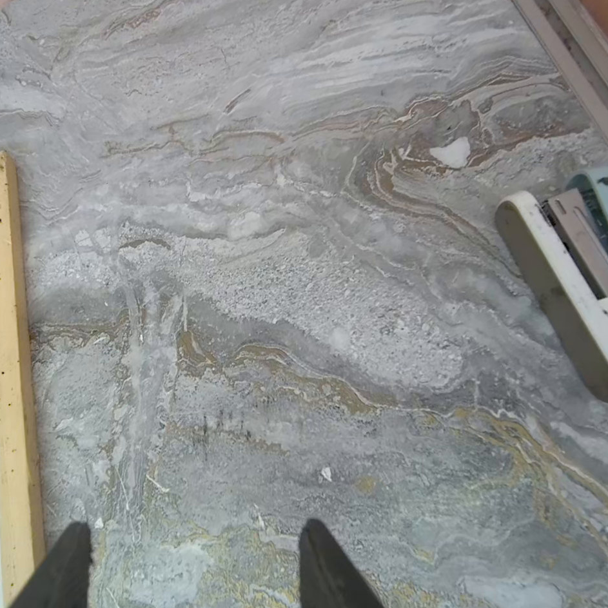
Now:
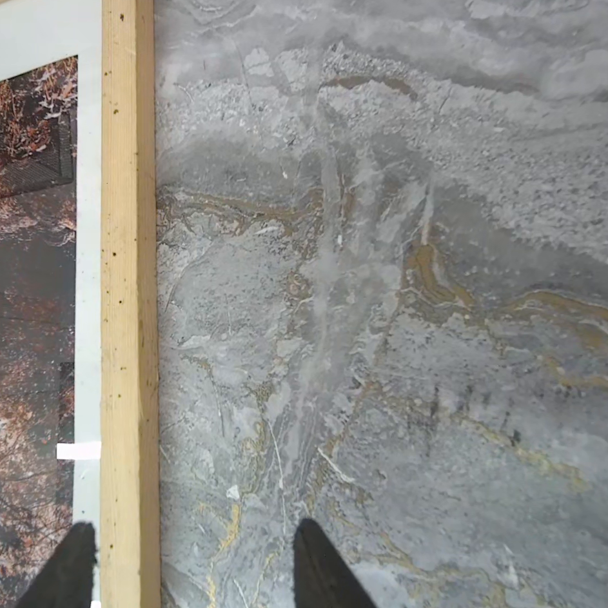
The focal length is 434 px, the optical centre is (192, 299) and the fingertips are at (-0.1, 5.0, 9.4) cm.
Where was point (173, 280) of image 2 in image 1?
[46, 385]
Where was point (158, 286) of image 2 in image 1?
[35, 391]
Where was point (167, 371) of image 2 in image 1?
[47, 449]
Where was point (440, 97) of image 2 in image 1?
[181, 246]
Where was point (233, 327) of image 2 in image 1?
[86, 408]
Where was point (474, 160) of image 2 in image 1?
[203, 278]
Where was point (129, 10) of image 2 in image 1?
[5, 216]
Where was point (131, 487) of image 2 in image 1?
[25, 535]
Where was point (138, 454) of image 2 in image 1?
[29, 509]
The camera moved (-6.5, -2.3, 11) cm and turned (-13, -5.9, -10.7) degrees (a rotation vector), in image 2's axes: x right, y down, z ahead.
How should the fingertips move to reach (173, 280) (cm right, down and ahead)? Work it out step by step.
Same point in image 1: (46, 385)
Lens distortion: small
With the camera's turn undone = (46, 385) rotated by (13, 5.9, 10.7) degrees = (92, 262)
Shift in x = 92 − 173 = -81 px
Pixels from centre = 92 − 192 = -100 px
Depth = (focal length × move right − pixels from centre × move ahead) ÷ shift = (434 × (-6.5) − (-100) × 11) ÷ (-81) = (-2821 − (-1100)) ÷ (-81) = -1721 ÷ (-81) = 21.2 cm
Right of the camera = (x − centre x) × depth ÷ focal length = (173 − 192) × 21.2 ÷ 434 = -0.9 cm
Down from the camera = (y − centre y) × depth ÷ focal length = (280 − 299) × 21.2 ÷ 434 = -0.9 cm
From the fingertips = (right, down, depth) − fingertips = (-0.9, -0.9, 21.2) − (-0.1, 5.0, 9.4) = (-0.8, -5.9, 11.8) cm
Is that point where the fingertips would close? no
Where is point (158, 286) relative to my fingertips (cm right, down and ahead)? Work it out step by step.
Same point in image 1: (35, 391)
Lens distortion: small
With the camera's turn undone = (35, 391) rotated by (13, 5.9, 10.7) degrees = (81, 265)
Shift in x = 81 − 158 = -77 px
Pixels from centre = 81 − 192 = -111 px
Depth = (focal length × move right − pixels from centre × move ahead) ÷ shift = (434 × (-6.5) − (-111) × 11) ÷ (-77) = (-2821 − (-1221)) ÷ (-77) = -1600 ÷ (-77) = 20.8 cm
Right of the camera = (x − centre x) × depth ÷ focal length = (158 − 192) × 20.8 ÷ 434 = -1.6 cm
Down from the camera = (y − centre y) × depth ÷ focal length = (286 − 299) × 20.8 ÷ 434 = -0.6 cm
From the fingertips = (right, down, depth) − fingertips = (-1.6, -0.6, 20.8) − (-0.1, 5.0, 9.4) = (-1.5, -5.6, 11.4) cm
Is that point where the fingertips would close? no
